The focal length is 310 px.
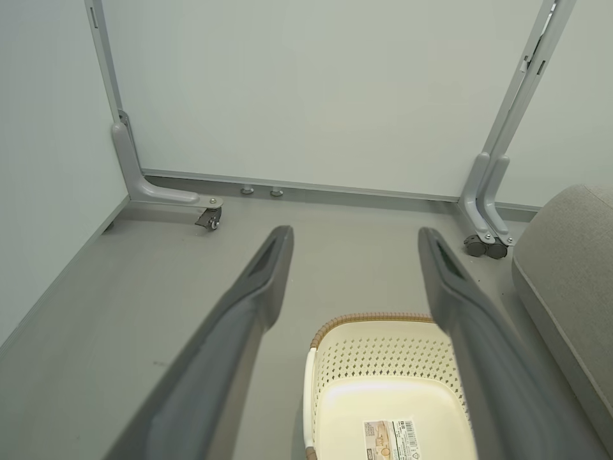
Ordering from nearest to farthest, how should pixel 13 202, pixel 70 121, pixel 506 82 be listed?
pixel 13 202 → pixel 70 121 → pixel 506 82

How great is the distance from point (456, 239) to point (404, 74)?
482 mm

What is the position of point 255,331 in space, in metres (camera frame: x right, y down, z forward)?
(-0.012, 0.025, 0.080)

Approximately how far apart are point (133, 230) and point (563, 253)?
0.948 meters

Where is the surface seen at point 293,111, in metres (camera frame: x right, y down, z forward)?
(-0.032, -0.298, 0.781)

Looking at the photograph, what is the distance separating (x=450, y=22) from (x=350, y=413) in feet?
2.694

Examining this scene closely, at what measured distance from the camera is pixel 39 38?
469 mm

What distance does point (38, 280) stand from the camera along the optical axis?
530mm

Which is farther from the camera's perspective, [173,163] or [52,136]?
[173,163]

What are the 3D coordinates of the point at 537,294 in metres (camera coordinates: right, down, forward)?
(0.464, 0.132, 0.575)

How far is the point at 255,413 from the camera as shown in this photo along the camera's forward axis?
1.661 ft

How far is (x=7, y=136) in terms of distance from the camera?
1.458 feet

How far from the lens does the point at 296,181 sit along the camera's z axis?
0.904 m

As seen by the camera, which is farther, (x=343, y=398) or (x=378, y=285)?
(x=378, y=285)

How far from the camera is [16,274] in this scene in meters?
0.486

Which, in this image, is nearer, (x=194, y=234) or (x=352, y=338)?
(x=352, y=338)

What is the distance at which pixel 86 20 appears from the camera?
0.560 m

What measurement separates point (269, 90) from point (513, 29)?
597mm

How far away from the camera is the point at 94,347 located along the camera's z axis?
0.581 m

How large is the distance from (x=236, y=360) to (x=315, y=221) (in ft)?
2.727

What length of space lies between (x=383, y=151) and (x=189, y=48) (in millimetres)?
523

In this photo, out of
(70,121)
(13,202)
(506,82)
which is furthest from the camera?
(506,82)

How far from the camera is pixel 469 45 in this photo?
674 mm
